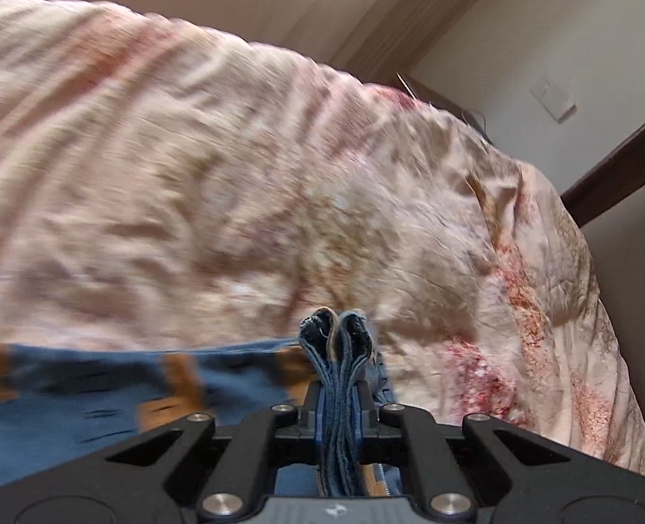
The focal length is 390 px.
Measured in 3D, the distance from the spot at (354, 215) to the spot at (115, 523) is 302 mm.
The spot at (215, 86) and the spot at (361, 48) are 1347 mm apart.
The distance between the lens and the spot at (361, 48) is 1427 mm.
